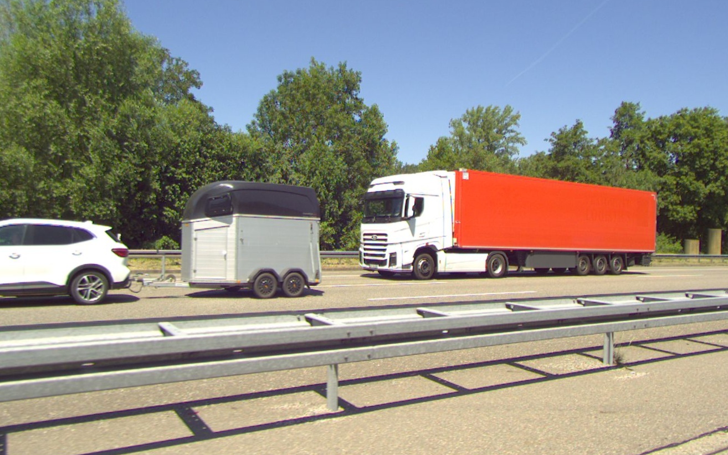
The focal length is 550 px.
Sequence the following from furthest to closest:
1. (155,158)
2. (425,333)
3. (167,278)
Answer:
1. (155,158)
2. (167,278)
3. (425,333)

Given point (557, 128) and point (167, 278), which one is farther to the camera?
point (557, 128)

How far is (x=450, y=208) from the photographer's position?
2112 cm

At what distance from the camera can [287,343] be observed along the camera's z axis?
4.08 m

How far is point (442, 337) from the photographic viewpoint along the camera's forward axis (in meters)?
4.92

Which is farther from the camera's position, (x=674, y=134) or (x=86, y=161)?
(x=674, y=134)

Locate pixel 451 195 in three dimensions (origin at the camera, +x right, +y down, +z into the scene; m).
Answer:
(3.25, -1.17, 21.08)

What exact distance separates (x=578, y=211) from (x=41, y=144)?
23.3 m

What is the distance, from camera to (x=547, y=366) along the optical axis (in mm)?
6376

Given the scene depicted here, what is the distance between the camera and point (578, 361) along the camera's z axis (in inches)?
268

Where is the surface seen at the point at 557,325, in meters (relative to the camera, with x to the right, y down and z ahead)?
(1.99, 0.98, 5.84)

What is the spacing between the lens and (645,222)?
28.7 m

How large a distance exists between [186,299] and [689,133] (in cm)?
5399

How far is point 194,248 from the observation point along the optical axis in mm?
11714

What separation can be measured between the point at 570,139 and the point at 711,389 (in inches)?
2032

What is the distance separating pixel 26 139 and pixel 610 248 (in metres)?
26.7

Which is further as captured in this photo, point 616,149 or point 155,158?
point 616,149

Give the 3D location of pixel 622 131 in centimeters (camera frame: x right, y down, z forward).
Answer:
(2562, -919, 5706)

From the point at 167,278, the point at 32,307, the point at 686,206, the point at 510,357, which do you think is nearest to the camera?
the point at 510,357

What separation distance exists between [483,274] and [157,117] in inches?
591

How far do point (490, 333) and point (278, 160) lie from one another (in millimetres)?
24120

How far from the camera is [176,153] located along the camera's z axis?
80.4 feet

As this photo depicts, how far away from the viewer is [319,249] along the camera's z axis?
1362cm
